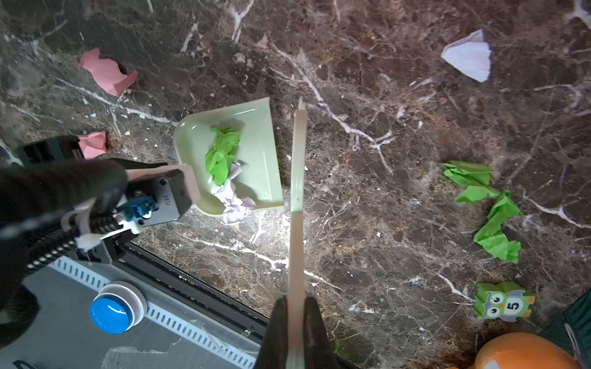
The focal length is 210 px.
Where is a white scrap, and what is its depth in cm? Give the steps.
Position in the image: (468, 56)
Edges: (459, 39), (481, 82)
Size in the image = sqrt((481 - 459)^2 + (82 - 39)^2) = 48 px
Real size ≈ 5.5 cm
Depth = focal length * real size / size in the image = 210 * 5.5 / 48 = 24.1 cm
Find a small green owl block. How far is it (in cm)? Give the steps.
Position in the image: (502, 305)
Edges: (502, 319), (507, 282)
Size in the image = sqrt((507 - 502)^2 + (319 - 282)^2) = 37 px
Real size ≈ 5.4 cm
Depth = focal length * real size / size in the image = 210 * 5.4 / 37 = 30.6 cm
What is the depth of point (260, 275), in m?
0.356
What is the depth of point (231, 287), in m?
0.366
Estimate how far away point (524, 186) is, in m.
0.287
